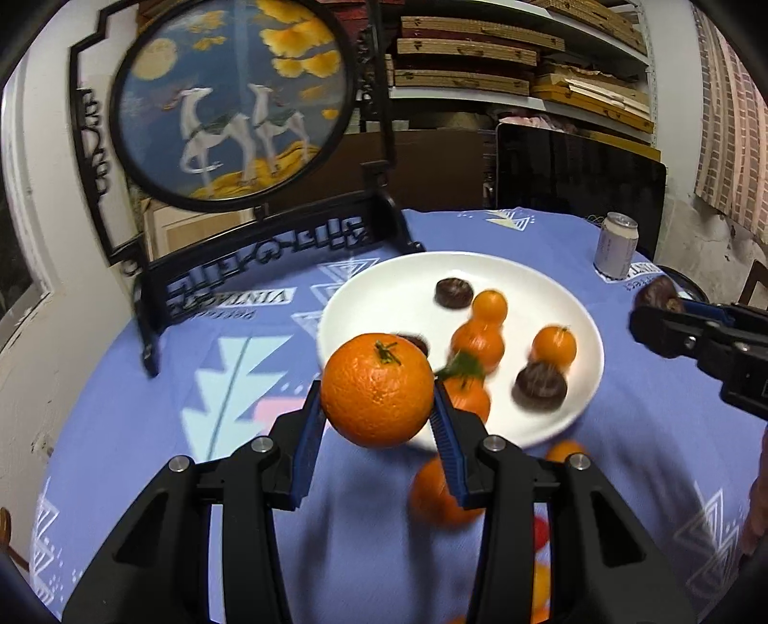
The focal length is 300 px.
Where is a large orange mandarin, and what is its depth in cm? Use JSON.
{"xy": [377, 386], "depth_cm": 9.5}
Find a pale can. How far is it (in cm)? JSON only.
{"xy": [617, 243], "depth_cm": 31.4}
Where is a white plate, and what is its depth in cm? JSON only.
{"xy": [390, 297], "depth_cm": 31.9}
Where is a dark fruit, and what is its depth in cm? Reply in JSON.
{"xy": [454, 293], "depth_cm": 29.5}
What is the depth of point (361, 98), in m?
0.316
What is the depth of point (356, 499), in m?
0.163
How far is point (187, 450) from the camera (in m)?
0.186
